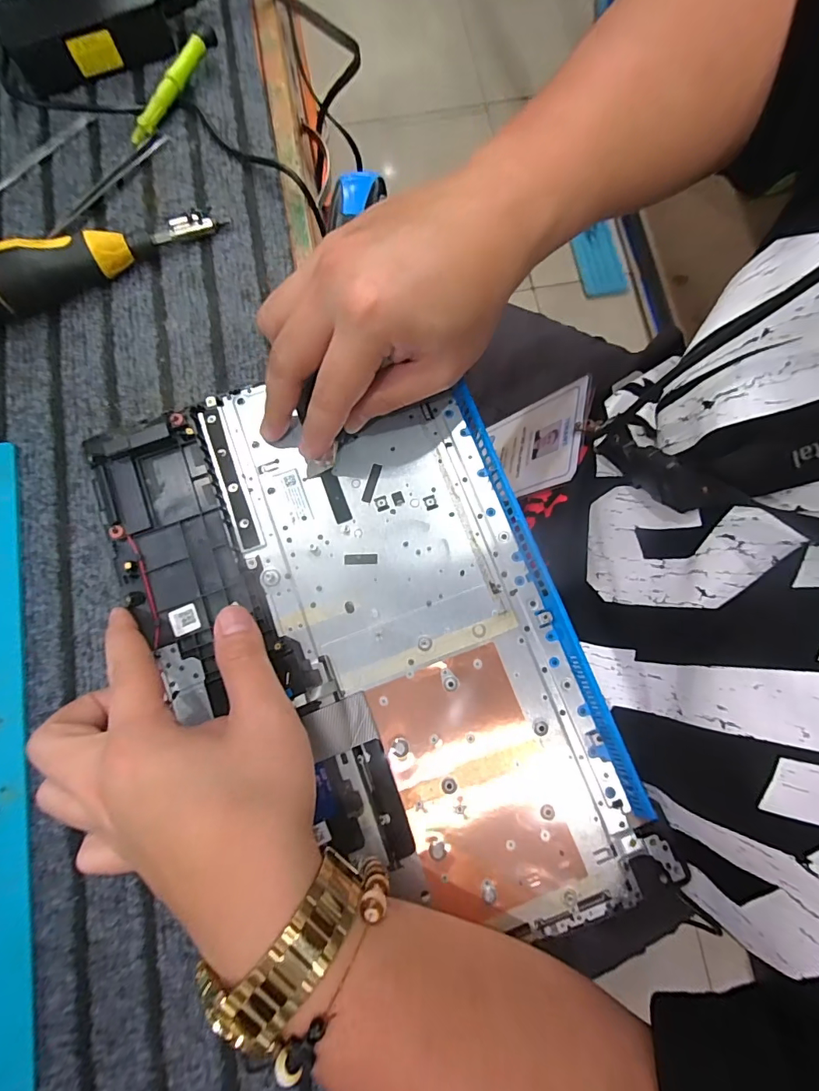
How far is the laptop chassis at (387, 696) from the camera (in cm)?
26.3
